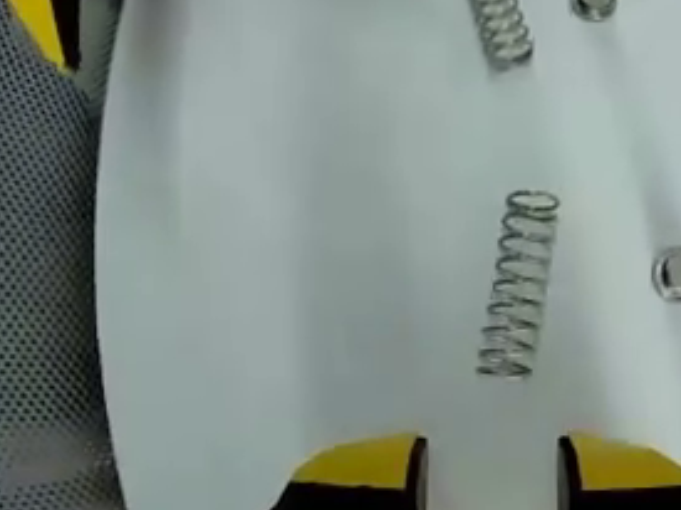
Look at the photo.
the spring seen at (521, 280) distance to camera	14.3 cm
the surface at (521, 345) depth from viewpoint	14.0 cm
